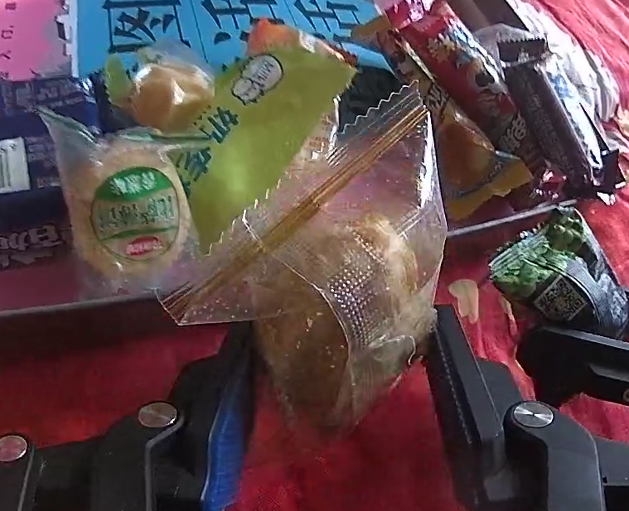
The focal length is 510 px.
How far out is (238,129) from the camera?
0.504 feet

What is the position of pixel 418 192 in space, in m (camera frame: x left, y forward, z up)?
(-0.022, 0.106, 0.013)

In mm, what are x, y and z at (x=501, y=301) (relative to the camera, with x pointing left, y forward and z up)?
(-82, 215, -22)

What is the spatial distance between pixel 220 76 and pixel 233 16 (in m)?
0.08

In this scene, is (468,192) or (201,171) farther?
(468,192)

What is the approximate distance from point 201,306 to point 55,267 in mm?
81

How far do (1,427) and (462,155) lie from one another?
0.20m

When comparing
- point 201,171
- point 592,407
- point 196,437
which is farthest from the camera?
point 592,407

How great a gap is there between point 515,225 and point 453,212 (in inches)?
1.11

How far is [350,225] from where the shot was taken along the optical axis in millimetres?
99

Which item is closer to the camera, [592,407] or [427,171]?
[427,171]

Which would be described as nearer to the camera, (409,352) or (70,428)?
(409,352)

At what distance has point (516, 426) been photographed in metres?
0.08

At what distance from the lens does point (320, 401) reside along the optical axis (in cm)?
9.6

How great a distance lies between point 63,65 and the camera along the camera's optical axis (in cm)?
18.5

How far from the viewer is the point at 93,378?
14.3 cm

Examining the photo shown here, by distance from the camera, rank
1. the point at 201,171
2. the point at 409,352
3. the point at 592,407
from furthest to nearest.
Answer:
the point at 592,407 → the point at 201,171 → the point at 409,352

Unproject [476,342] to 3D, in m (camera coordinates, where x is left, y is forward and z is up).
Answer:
(-0.066, 0.202, -0.037)

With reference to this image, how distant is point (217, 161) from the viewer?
0.15 meters

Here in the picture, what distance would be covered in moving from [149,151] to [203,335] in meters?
0.06

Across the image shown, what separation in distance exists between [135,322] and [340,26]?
18.8 cm

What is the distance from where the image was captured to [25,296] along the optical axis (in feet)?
0.47

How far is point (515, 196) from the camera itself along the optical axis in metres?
0.20
